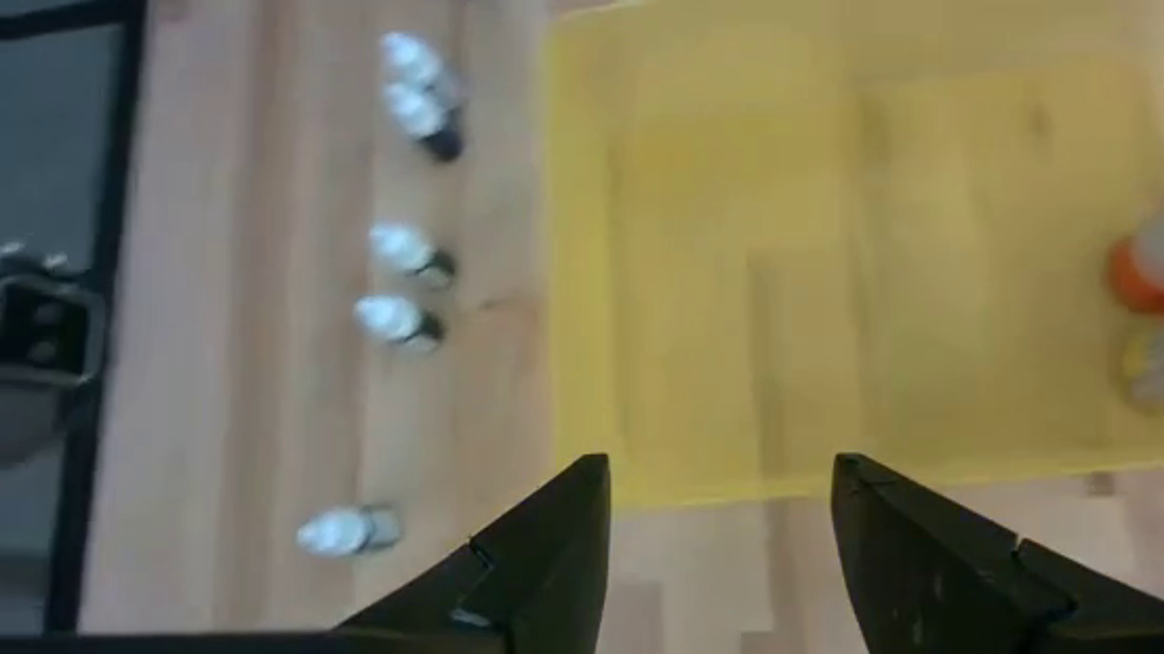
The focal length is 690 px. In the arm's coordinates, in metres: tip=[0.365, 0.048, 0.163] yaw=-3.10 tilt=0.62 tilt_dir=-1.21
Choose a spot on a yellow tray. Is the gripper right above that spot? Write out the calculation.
Yellow tray: at (853, 171)
Going straight down, the gripper lands at: (788, 517)
Gap right in the picture ≈ 0.033 m
Gap up in the picture ≈ 0.147 m
Picture right, in the arm's axes = (cos(yaw), sin(yaw)) = (cos(-3.10), sin(-3.10)) = (-0.999, -0.042)
Picture up, in the arm's axes = (-sin(yaw), cos(yaw)) = (0.042, -0.999)
Move = gap right × picture right + gap up × picture up = 0.033 × (-0.999, -0.042) + 0.147 × (0.042, -0.999) = (-0.027, -0.148) m
Target = tip + move = (0.365, 0.048) + (-0.027, -0.148) = (0.338, -0.100) m
Length of the move = √((-0.027)² + (-0.148)²) = 0.150 m
Lined up (within 0.02 m)? 0.150 ≥ 0.02, so no
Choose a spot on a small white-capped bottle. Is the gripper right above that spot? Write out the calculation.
Small white-capped bottle: at (400, 324)
Going straight down, the gripper lands at: (788, 517)
Gap right in the picture ≈ -0.153 m
Gap up in the picture ≈ 0.076 m
Picture right, in the arm's axes = (cos(yaw), sin(yaw)) = (cos(-3.10), sin(-3.10)) = (-0.999, -0.042)
Picture up, in the arm's axes = (-sin(yaw), cos(yaw)) = (0.042, -0.999)
Move = gap right × picture right + gap up × picture up = -0.153 × (-0.999, -0.042) + 0.076 × (0.042, -0.999) = (0.156, -0.069) m
Target = tip + move = (0.365, 0.048) + (0.156, -0.069) = (0.521, -0.021) m
Length of the move = √(0.156² + (-0.069)²) = 0.171 m
Lined up (within 0.02 m)? 0.171 ≥ 0.02, so no
